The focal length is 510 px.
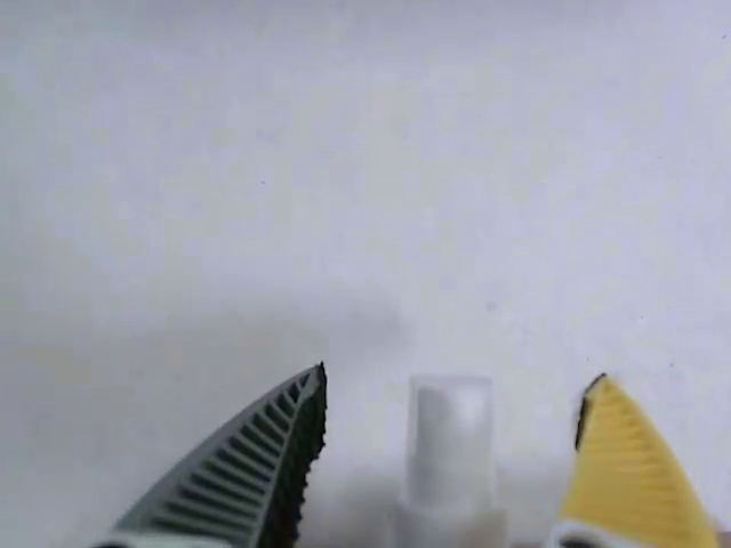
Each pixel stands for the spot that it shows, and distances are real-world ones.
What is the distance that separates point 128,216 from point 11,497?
0.096m

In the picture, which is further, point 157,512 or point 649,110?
point 649,110

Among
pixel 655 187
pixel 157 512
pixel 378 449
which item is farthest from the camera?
pixel 655 187

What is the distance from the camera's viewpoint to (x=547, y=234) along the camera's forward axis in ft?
0.659

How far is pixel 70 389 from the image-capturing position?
16.7 centimetres

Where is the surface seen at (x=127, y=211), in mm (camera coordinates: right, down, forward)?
(-86, -23, 184)

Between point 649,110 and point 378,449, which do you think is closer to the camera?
point 378,449

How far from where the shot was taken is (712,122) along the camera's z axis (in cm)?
22.4

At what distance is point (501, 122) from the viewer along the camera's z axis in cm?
21.0

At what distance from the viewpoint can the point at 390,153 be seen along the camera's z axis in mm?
202

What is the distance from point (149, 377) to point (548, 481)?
14.0cm

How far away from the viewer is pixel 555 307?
0.640ft

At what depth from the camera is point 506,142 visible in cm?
20.8

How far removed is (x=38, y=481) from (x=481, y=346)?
151 mm

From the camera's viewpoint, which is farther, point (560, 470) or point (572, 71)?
point (572, 71)

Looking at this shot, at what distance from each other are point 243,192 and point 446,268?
0.265 ft

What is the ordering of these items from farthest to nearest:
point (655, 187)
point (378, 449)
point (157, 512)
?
point (655, 187) → point (378, 449) → point (157, 512)

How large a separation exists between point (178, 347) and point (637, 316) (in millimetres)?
169

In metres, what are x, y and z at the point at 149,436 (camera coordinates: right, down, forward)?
(-0.070, 0.052, 0.167)

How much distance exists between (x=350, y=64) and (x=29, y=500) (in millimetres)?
190

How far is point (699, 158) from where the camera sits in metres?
0.218

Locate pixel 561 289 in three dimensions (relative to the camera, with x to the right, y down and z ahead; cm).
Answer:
(7.4, 0.5, 19.7)

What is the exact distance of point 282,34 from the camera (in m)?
0.210
